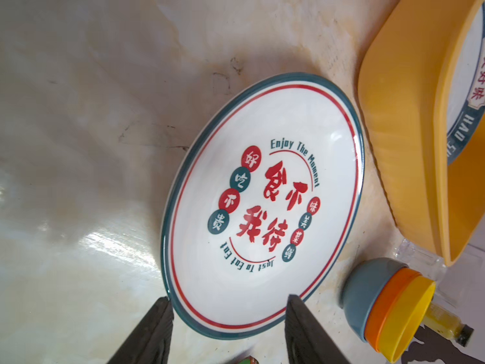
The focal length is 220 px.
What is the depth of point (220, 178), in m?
0.147
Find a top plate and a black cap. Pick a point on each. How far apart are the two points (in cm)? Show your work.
Top plate: at (263, 202), depth ≈ 17.3 cm
Black cap: at (464, 336), depth ≈ 46.6 cm
Offset across the image ≈ 56.2 cm
Depth offset = 46.6 - 17.3 = 29.3 cm
Total distance = √(offset across the image² + depth offset²) = √(56.2² + 29.3²) = 63.4 cm
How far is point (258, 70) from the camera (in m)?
0.146
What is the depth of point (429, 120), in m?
0.156
